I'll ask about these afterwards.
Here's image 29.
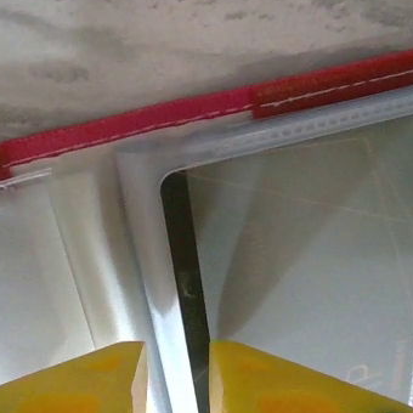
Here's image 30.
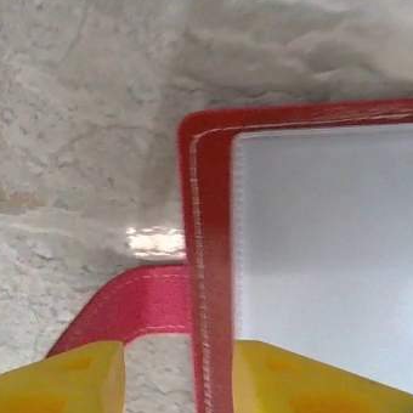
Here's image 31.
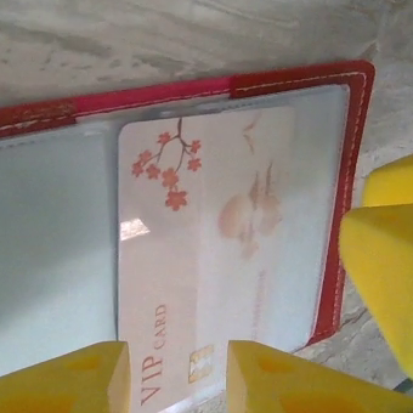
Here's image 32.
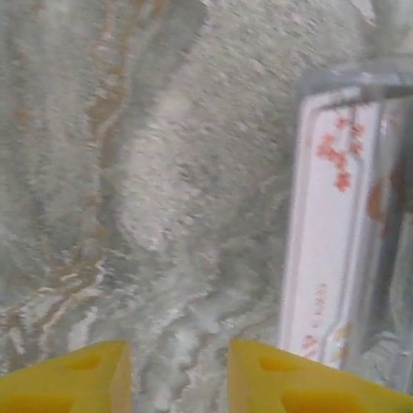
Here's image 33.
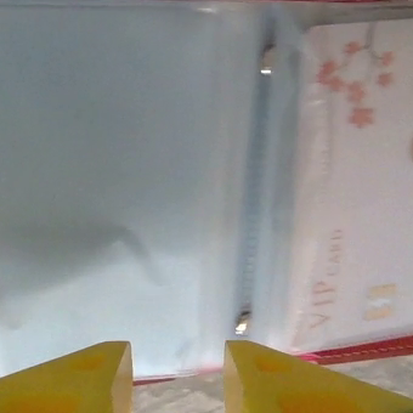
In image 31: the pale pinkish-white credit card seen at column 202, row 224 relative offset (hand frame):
right by 0 in, up by 0 in, forward by 2 in
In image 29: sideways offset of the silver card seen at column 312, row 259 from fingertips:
right by 1 in
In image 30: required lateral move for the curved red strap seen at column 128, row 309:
left
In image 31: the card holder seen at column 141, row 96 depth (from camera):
4 in
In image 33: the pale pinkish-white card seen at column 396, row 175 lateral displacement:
right by 2 in
